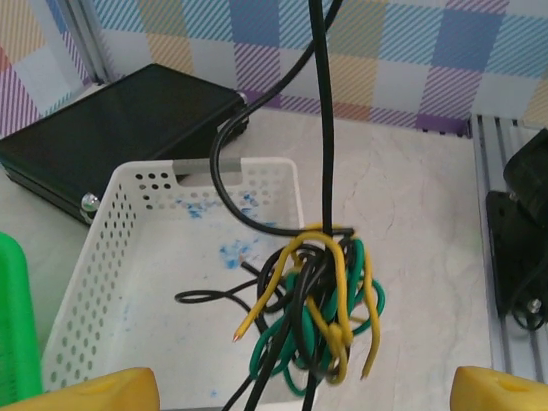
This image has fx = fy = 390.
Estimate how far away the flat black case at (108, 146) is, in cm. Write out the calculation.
True size ≈ 31.1 cm
Edge pixels: (27, 188), (225, 87)
Apparent size = √((225 − 27)² + (188 − 87)²) = 222 px
Depth = focal length × true size / apparent size = 390 × 31.1 / 222 = 54.6 cm
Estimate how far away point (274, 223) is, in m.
0.511
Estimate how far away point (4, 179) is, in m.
0.562
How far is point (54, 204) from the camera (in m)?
0.504
